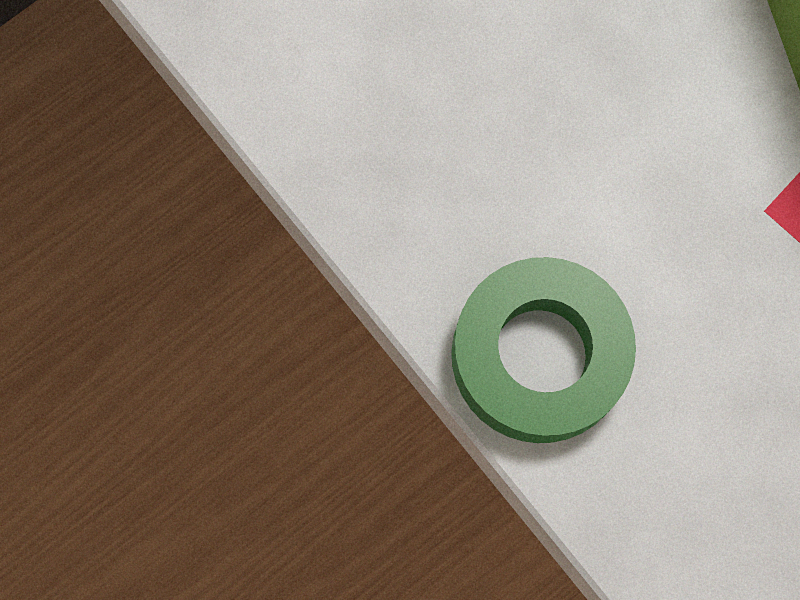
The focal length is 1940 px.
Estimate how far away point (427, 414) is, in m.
1.47
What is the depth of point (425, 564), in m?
1.45
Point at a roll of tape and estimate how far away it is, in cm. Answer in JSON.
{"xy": [563, 299], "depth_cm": 65.6}
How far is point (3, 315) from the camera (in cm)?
147.4
